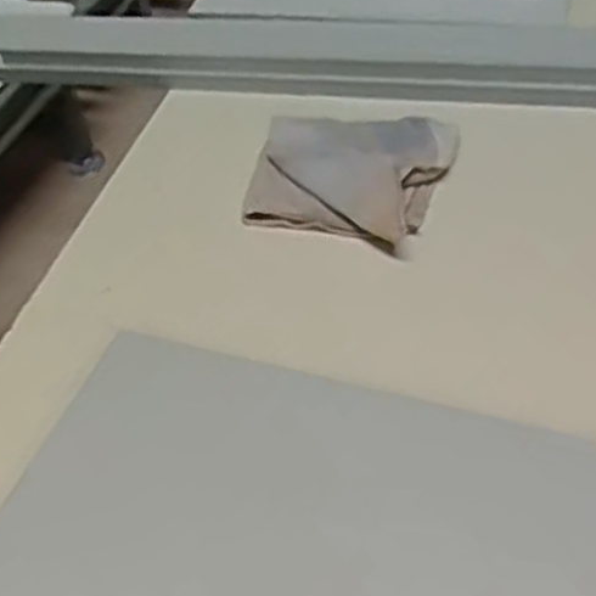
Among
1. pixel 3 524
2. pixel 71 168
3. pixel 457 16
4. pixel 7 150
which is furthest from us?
pixel 71 168

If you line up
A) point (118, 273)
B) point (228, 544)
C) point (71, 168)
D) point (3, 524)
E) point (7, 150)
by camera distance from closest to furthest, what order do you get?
point (3, 524) → point (228, 544) → point (118, 273) → point (7, 150) → point (71, 168)

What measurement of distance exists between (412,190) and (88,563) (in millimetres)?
358

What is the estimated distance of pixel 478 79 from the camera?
0.840 meters

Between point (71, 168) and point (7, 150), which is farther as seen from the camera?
point (71, 168)

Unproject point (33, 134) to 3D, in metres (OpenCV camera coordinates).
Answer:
(-0.518, -0.320, 1.839)

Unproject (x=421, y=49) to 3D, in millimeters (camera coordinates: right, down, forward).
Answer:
(126, -253, 957)

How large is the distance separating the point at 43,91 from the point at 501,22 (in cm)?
110.9

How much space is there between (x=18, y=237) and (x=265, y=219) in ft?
4.014

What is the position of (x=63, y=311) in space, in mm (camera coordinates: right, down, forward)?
(-171, 10, 696)

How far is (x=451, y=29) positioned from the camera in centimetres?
94.8

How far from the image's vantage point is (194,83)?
89.2 centimetres

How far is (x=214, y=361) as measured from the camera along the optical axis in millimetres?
633

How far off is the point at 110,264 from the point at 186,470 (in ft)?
0.599

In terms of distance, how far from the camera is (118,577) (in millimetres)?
602

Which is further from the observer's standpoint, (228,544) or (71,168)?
(71,168)

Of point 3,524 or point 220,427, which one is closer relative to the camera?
point 3,524

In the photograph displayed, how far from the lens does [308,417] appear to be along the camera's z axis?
63.3cm

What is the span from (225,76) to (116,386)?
37.8 cm

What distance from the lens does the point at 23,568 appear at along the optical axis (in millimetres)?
567

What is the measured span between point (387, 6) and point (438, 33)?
59mm

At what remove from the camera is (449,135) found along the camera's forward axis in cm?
78.2

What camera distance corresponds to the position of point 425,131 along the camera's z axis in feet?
2.548
